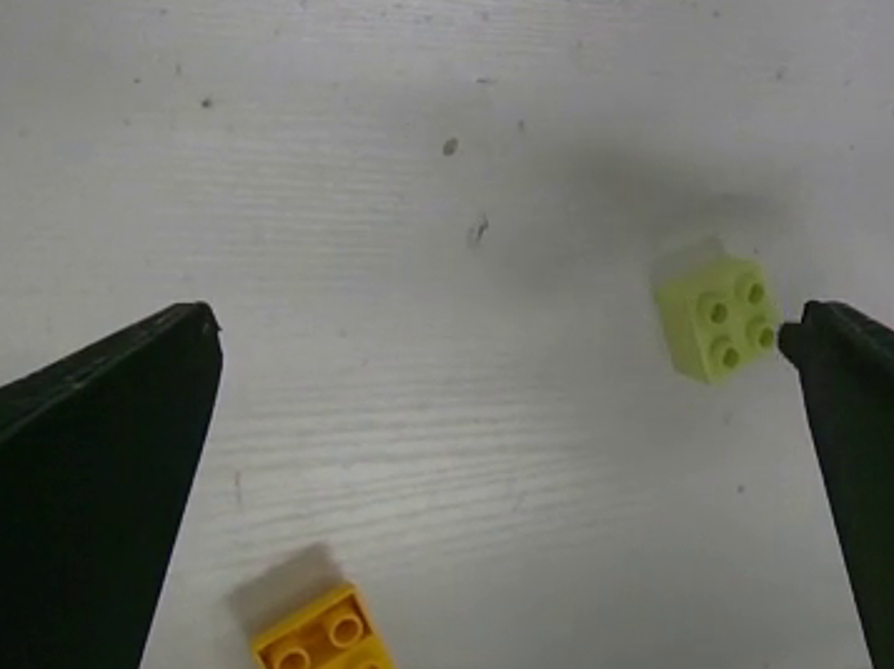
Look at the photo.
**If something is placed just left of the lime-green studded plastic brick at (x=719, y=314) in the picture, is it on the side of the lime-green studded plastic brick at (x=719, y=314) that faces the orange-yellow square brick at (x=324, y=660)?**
Yes.

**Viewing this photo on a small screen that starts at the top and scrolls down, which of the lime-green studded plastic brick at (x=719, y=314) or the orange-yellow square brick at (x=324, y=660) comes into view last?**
The orange-yellow square brick.

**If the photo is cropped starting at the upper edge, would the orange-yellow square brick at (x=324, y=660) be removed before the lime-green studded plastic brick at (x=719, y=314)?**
No.

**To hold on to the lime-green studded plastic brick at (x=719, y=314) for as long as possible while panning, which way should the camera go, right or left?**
Right.

